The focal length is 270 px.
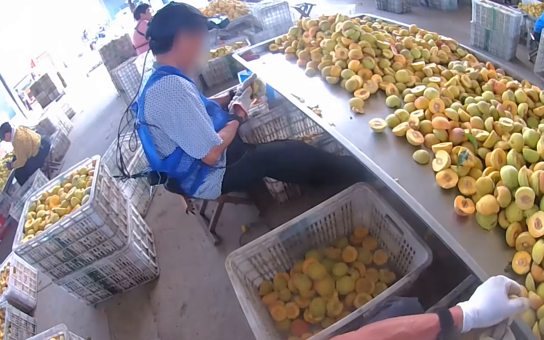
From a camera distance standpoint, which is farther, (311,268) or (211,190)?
(211,190)

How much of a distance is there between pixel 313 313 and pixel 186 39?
1010 millimetres

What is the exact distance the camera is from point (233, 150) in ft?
3.125

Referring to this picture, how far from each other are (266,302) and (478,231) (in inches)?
27.87

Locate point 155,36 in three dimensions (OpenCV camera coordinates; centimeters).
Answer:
(-37.7, -43.1, 71.4)

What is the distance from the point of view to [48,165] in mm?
1882

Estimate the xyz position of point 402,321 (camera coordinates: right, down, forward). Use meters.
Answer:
(0.192, 0.222, 0.313)

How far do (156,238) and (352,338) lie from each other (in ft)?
3.700

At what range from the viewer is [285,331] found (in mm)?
781

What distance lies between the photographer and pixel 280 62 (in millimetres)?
1326

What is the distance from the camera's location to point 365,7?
2.709 metres

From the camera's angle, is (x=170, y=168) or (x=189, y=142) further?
(x=170, y=168)

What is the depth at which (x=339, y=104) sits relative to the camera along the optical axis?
100.3 centimetres

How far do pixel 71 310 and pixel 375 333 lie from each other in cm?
143.4

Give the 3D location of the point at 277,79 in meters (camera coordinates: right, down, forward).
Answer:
(0.022, -0.399, 1.123)

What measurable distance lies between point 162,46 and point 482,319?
3.456ft

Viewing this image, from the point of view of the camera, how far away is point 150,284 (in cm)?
101.5

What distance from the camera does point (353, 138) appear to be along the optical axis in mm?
831

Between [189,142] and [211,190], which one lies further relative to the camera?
[211,190]

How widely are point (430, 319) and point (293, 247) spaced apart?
60.9cm

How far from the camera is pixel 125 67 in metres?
2.166
